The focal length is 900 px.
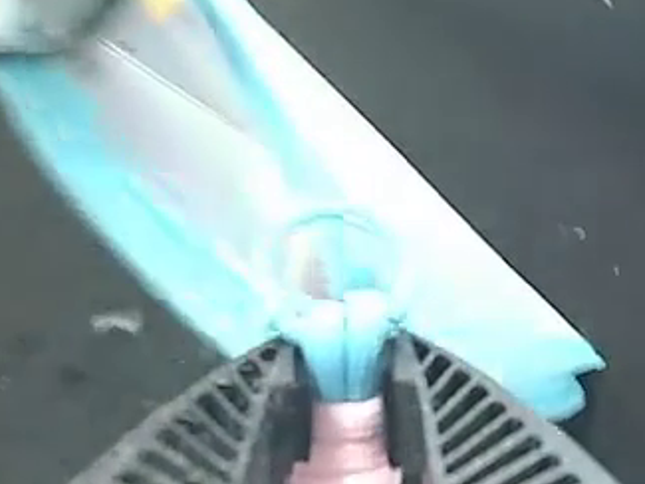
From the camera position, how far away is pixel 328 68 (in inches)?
15.53

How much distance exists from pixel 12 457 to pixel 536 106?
250 millimetres

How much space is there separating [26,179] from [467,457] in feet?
0.902

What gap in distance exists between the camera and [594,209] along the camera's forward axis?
35.6 cm

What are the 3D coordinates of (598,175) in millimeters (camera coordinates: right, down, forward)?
(115, -28, 367)

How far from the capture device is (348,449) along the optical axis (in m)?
0.135

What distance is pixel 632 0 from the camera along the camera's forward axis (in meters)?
0.444

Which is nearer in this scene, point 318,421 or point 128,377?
point 318,421

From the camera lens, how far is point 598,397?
11.97 inches

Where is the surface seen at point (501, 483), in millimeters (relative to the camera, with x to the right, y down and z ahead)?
(19, 26, 97)

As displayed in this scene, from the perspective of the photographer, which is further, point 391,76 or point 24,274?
point 391,76

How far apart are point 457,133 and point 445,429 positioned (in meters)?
0.278

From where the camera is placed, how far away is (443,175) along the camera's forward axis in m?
0.361

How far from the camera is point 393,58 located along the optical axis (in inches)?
15.84

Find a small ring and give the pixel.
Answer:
(328, 250)

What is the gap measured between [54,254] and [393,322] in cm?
21.1

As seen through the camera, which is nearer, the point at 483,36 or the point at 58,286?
the point at 58,286

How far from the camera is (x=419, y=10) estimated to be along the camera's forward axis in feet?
1.396
